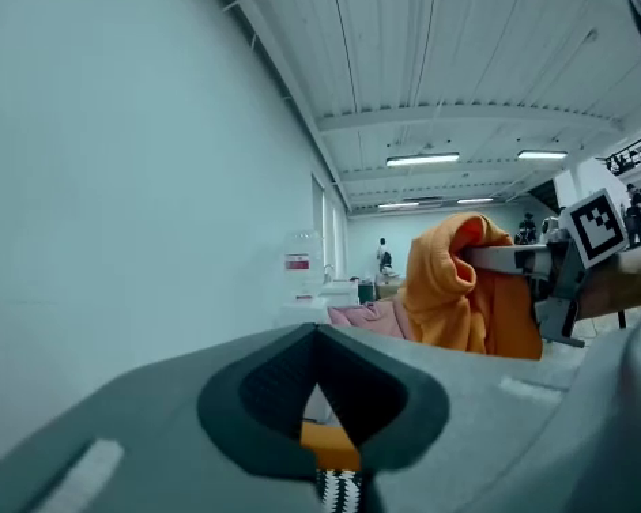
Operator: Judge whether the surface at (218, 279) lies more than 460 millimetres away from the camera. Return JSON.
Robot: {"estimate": true}
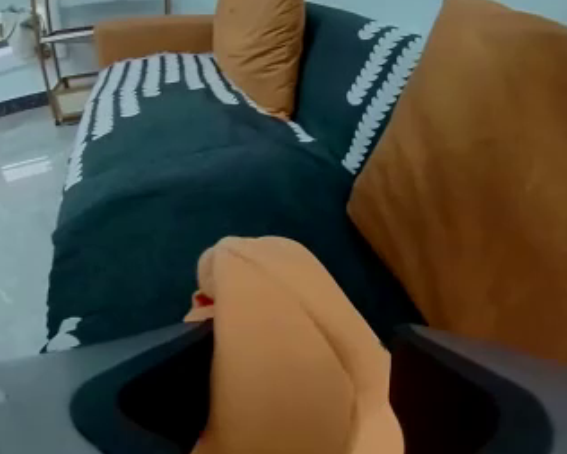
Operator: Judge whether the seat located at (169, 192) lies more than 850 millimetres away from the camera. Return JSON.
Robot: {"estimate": false}
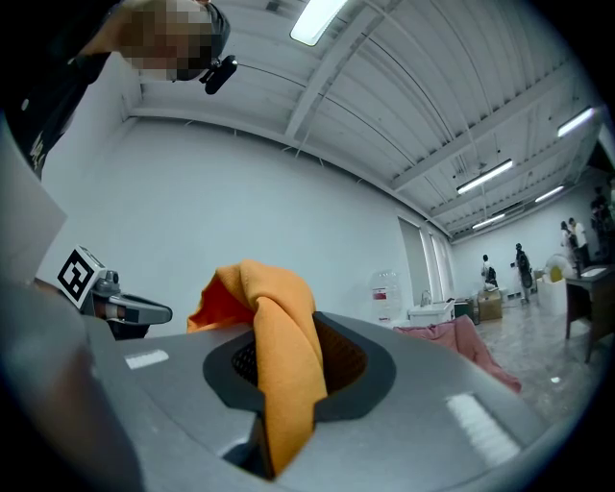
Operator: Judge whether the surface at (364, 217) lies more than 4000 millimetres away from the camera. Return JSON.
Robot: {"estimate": false}
